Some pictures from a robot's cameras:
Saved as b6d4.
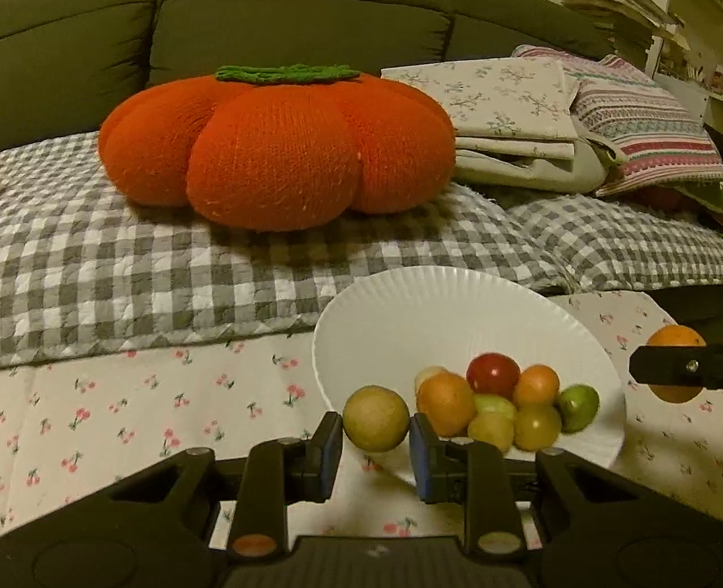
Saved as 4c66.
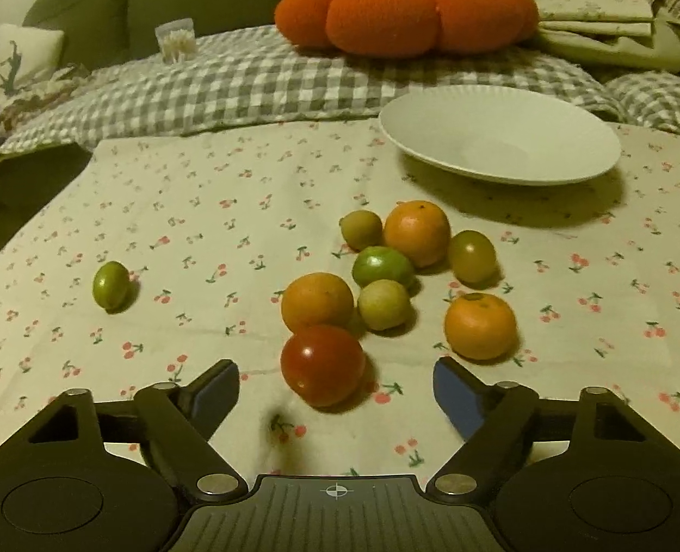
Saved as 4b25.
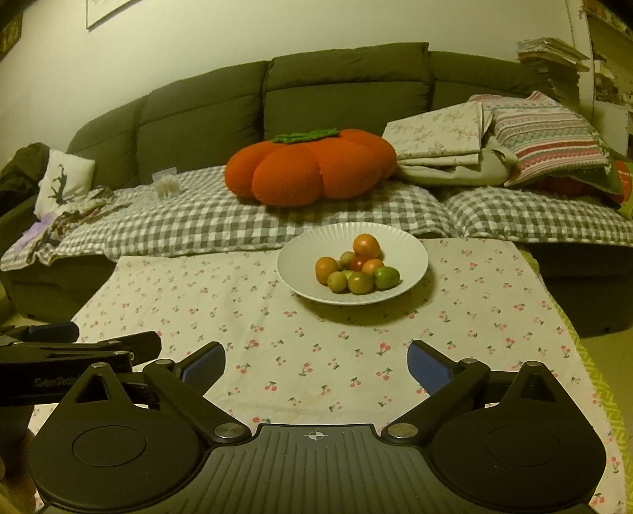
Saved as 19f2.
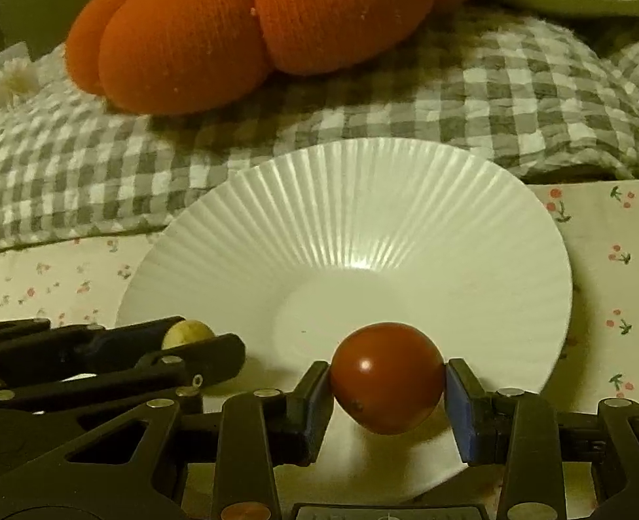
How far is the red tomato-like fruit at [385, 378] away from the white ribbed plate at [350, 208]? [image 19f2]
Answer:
Approximately 6.3 inches
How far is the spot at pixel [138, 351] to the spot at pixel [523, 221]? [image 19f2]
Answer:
Approximately 7.2 inches
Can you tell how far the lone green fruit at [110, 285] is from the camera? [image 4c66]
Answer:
Approximately 9.7 inches
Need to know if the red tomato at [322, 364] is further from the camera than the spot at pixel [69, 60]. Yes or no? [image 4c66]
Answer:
No
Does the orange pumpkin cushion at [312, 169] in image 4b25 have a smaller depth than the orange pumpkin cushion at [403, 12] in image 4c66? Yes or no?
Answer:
No
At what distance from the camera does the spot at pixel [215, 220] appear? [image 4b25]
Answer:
Approximately 22.1 inches
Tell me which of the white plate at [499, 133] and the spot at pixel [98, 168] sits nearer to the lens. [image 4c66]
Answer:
The white plate at [499, 133]
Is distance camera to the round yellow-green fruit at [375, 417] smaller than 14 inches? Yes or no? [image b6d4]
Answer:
Yes
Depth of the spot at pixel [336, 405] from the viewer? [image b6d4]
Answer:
Approximately 8.5 inches
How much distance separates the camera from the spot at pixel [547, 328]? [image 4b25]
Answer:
Approximately 11.3 inches
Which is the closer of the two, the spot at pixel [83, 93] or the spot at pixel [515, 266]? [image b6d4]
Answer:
The spot at pixel [515, 266]
